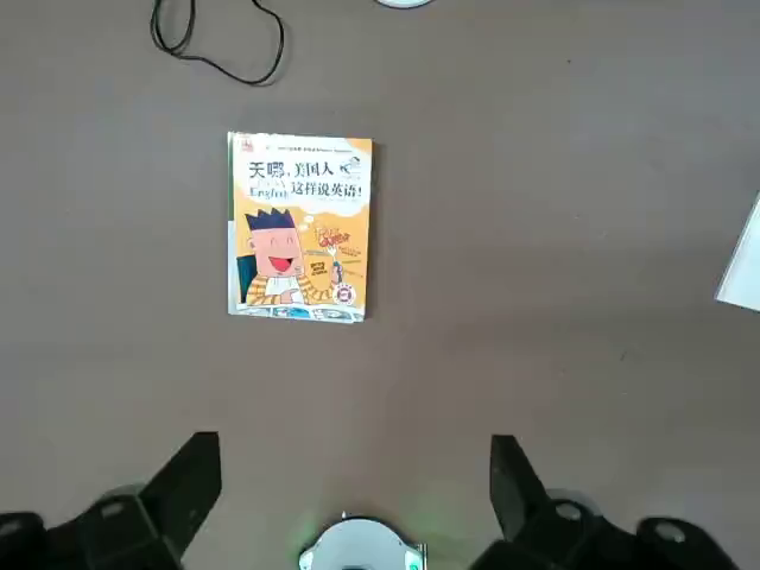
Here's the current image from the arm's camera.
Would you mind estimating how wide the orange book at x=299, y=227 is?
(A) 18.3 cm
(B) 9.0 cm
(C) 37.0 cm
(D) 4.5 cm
A
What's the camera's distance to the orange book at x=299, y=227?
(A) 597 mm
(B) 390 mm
A
